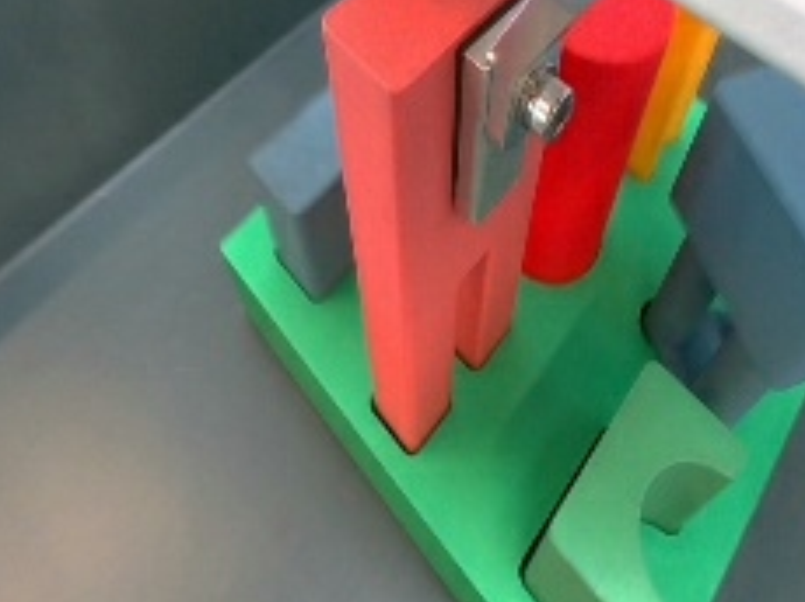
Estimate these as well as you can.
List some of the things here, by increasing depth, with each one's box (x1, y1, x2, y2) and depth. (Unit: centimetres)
1. blue gray block: [252, 91, 354, 301], 22.1 cm
2. orange block: [630, 7, 718, 178], 22.7 cm

